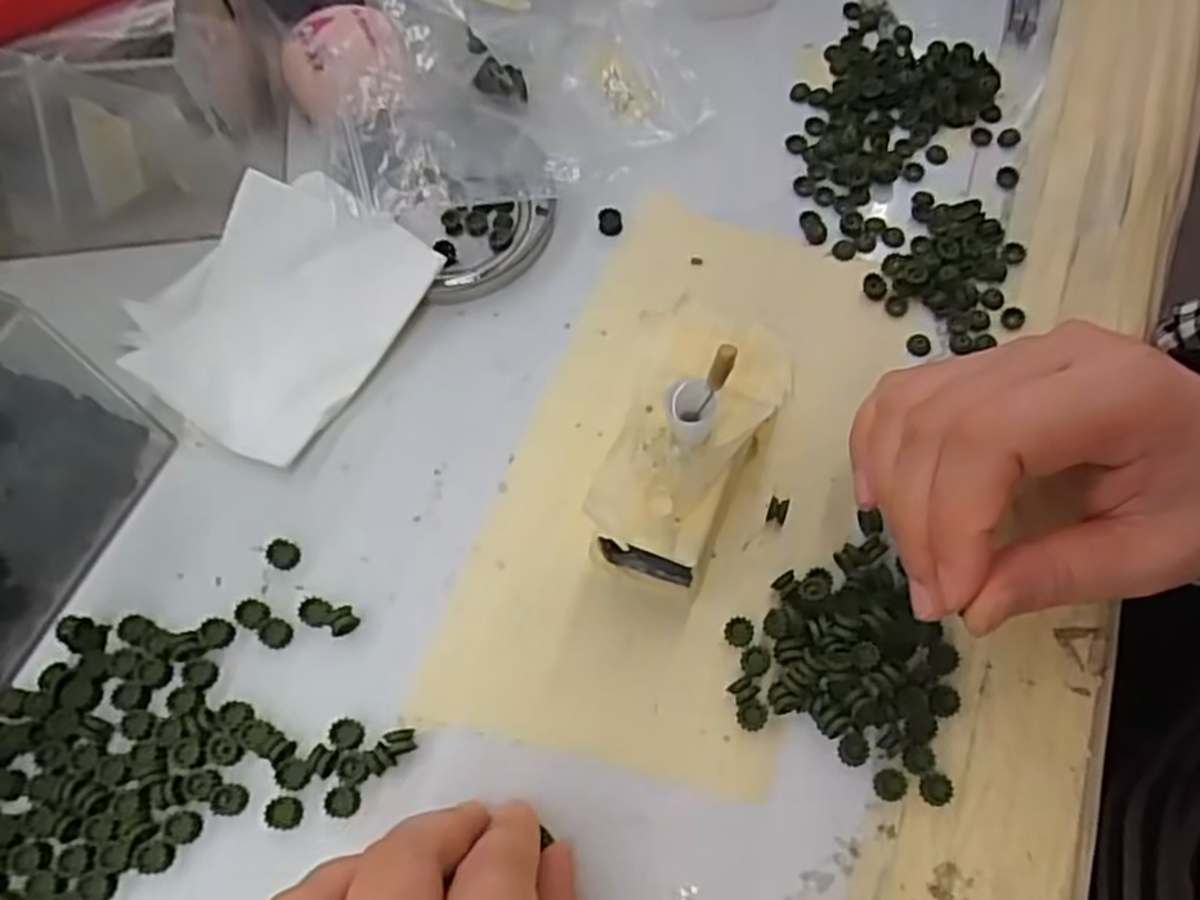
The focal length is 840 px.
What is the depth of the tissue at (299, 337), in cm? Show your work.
Edge pixels: (390, 217), (203, 436)
Actual size: about 9.4 cm
Size in pixels = sqrt((390 - 203)^2 + (436 - 217)^2) = 288 px
Depth = focal length * actual size / size in pixels = 840 * 9.4 / 288 = 27.4 cm
